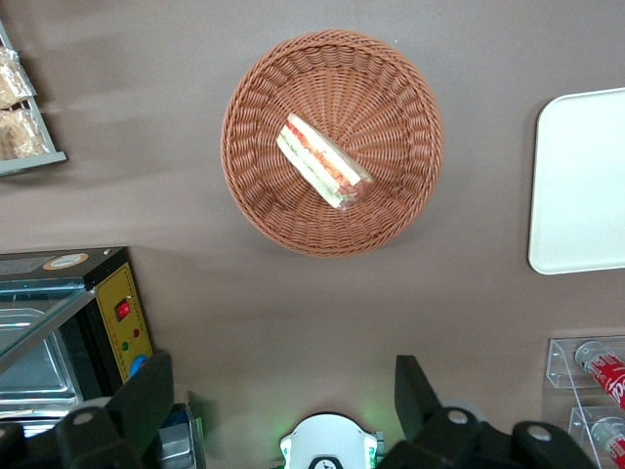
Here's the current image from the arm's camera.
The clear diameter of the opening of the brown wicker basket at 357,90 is 27.4 centimeters.
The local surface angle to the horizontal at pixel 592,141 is 0 deg.
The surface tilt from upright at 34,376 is 84 deg.
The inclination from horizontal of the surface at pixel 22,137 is 16 deg.
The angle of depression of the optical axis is 70 deg.
